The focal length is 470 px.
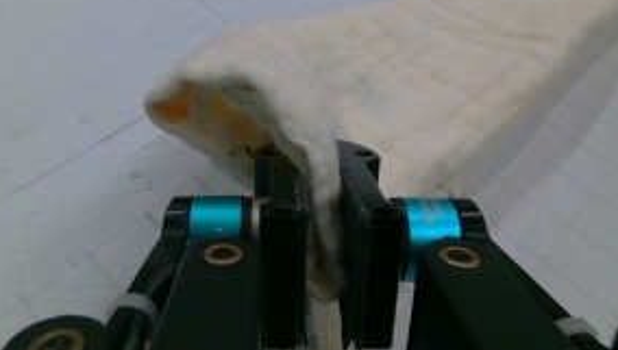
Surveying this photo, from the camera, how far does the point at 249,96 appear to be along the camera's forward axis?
9.7cm

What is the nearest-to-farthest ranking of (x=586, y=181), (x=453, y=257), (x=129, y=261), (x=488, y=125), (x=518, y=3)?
(x=453, y=257) < (x=129, y=261) < (x=488, y=125) < (x=586, y=181) < (x=518, y=3)

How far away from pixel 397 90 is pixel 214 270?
0.11m

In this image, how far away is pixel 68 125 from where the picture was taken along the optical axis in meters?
0.15

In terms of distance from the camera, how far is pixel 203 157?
6.12 inches

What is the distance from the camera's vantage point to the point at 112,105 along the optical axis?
0.16 metres

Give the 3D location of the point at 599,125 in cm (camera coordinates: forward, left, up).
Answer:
(19.7, -11.5, 2.0)

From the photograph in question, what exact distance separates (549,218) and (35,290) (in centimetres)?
16.0

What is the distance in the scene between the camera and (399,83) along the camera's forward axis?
0.538ft

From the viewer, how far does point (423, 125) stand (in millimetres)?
146

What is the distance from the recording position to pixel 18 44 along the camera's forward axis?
6.75 inches

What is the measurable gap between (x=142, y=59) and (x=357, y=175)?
0.12 metres

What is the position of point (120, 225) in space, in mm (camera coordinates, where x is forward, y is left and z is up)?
(137, 56, -15)

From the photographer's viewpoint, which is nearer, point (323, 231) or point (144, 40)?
point (323, 231)

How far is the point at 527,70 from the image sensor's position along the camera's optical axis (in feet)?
0.57

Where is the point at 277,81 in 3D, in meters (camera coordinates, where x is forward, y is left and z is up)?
(0.096, 0.007, 0.019)

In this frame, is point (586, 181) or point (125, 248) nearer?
point (125, 248)

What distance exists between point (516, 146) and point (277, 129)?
0.12 m

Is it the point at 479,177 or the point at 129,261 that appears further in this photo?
the point at 479,177

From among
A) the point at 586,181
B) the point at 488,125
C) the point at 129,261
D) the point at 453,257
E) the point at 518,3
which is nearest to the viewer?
the point at 453,257

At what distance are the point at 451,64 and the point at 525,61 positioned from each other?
0.091ft

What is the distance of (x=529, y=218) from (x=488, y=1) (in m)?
0.10

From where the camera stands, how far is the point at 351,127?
0.14 metres
